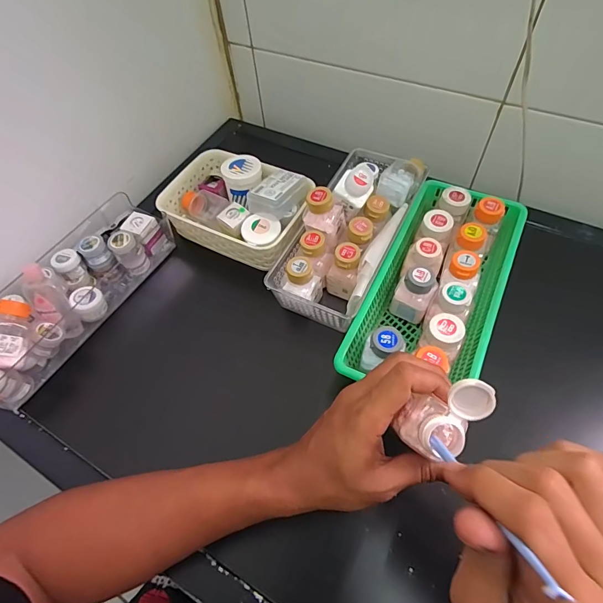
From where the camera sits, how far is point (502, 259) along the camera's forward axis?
440 millimetres

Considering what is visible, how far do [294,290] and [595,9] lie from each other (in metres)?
1.374

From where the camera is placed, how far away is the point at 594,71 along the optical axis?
1185 millimetres

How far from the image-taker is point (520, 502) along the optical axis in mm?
177

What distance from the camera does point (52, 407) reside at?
18.27 inches

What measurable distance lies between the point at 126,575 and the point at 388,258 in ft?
1.273

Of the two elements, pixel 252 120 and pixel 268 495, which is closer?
pixel 268 495

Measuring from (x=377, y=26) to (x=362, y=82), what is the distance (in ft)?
0.320

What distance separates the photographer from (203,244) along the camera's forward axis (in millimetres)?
538

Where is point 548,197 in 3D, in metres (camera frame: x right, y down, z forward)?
(0.552, -0.233, 0.854)

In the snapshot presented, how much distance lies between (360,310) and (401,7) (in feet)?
2.177

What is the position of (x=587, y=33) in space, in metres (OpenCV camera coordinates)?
(0.866, -0.813, 1.158)

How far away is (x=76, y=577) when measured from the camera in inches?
11.67

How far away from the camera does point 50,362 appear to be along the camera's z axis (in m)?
0.463

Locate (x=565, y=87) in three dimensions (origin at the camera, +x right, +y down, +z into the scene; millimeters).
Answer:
(871, -707, 1262)

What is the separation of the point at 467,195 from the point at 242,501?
416 millimetres

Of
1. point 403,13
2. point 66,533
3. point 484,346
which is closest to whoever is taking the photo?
point 66,533

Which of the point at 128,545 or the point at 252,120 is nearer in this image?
the point at 128,545

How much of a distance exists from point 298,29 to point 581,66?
1067mm

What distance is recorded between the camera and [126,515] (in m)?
0.309

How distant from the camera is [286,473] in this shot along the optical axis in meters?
0.308

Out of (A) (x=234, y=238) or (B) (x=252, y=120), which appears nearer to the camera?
(A) (x=234, y=238)

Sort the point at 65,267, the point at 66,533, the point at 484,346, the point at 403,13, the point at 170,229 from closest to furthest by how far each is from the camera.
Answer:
the point at 66,533 → the point at 484,346 → the point at 65,267 → the point at 170,229 → the point at 403,13
